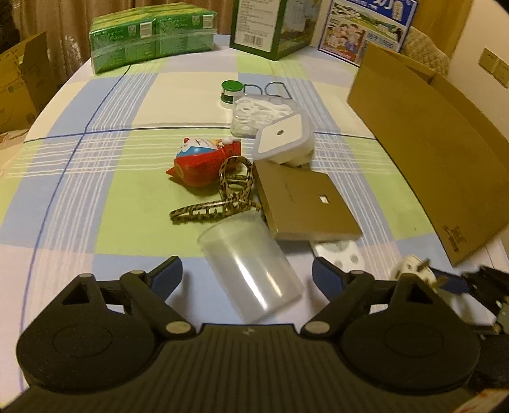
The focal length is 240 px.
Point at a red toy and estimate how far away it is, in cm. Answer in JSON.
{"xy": [197, 164], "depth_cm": 19.2}
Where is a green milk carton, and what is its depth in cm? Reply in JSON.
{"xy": [271, 29], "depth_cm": 39.9}
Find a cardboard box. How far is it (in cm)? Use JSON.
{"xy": [446, 161], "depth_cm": 20.5}
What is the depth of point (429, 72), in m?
0.326
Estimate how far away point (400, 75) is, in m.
0.245
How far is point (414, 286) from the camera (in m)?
0.074
